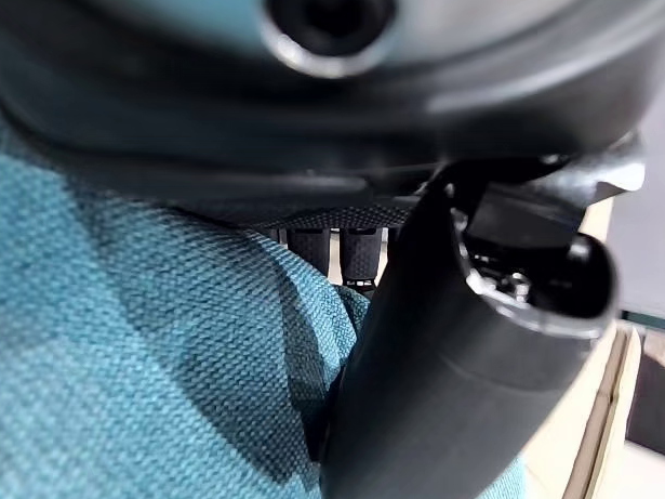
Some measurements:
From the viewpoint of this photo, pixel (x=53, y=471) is 52 millimeters away.
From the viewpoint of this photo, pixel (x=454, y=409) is 70 millimeters away.
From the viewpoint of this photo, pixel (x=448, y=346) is 64 millimeters away.
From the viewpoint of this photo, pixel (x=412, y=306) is 69 millimeters away.
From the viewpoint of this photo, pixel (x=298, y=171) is 66 millimeters away.
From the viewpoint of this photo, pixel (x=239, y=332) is 74 millimeters away.
